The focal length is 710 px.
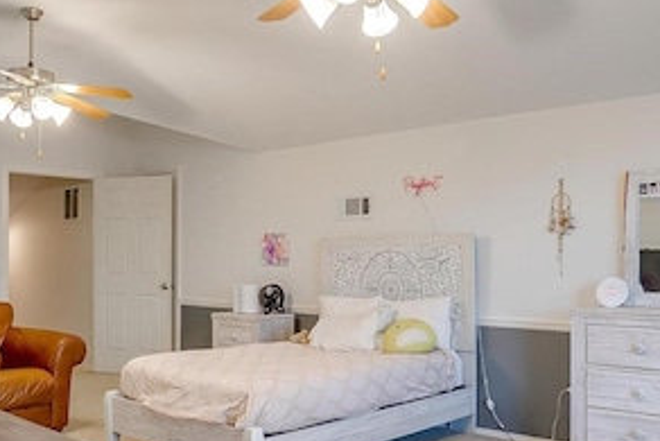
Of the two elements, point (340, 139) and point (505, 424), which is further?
point (340, 139)

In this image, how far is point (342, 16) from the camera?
408 centimetres

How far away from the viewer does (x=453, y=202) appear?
5219 millimetres

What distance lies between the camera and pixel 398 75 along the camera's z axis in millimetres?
4691

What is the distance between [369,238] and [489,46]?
6.46 ft

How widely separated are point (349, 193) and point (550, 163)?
176 centimetres

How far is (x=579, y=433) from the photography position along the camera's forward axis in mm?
4000

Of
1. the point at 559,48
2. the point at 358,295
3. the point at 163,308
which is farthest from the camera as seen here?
the point at 163,308

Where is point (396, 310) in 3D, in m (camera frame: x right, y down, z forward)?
(0.48, 0.65, 5.03)

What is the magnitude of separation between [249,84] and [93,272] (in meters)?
3.64

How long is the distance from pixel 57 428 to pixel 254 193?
2.77m

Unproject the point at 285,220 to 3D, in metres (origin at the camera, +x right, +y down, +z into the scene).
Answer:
(-0.39, 0.01, 6.41)

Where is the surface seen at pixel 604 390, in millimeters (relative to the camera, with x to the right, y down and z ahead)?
(1556, 963, 3932)

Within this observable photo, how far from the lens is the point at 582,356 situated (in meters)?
4.02

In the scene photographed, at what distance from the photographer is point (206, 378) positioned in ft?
12.5

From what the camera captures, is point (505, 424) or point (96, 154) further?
point (96, 154)

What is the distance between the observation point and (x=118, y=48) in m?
4.86

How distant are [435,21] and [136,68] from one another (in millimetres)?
3015

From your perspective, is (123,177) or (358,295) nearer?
(358,295)

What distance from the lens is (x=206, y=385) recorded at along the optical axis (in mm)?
3734

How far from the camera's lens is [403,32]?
4.18 meters

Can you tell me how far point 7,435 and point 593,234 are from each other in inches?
138

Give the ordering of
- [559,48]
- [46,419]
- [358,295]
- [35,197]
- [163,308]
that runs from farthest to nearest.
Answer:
[35,197], [163,308], [358,295], [46,419], [559,48]
